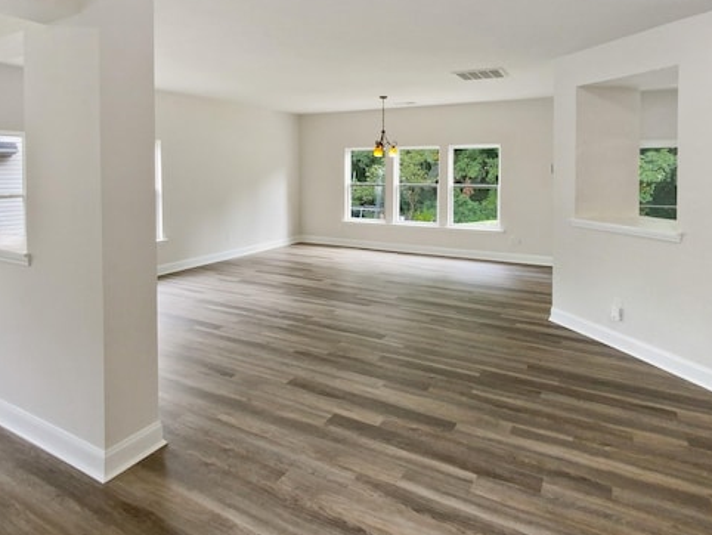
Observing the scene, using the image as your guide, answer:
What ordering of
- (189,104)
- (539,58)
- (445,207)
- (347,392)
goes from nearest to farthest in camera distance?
(347,392) → (539,58) → (189,104) → (445,207)

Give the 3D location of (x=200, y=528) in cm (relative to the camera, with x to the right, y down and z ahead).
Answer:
(-66, 110, 220)

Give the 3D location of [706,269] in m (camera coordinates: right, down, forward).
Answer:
(2.45, 0.02, 3.91)

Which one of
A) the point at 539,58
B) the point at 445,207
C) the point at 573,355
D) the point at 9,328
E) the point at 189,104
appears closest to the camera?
the point at 9,328

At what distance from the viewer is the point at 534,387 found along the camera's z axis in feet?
12.5

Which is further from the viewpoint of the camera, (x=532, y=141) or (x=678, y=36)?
(x=532, y=141)

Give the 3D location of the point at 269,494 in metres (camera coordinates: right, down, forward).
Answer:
(-0.41, 1.06, 2.46)

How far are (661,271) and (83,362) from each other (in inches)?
162

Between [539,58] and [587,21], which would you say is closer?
[587,21]

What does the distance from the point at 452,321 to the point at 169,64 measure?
3975 millimetres

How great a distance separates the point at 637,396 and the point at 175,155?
6727mm

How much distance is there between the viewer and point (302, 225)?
11239 mm

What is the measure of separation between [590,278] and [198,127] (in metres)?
6.08

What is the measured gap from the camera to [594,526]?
2.29m

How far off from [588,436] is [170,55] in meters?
4.79

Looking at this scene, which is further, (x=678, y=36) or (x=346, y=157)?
(x=346, y=157)

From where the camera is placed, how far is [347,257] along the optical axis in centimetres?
940

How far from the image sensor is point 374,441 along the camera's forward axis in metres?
3.00

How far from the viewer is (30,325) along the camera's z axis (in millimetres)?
2830

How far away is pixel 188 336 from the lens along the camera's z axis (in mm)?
4820

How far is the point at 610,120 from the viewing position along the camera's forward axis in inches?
205

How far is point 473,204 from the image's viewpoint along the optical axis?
372 inches

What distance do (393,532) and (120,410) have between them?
4.79 feet
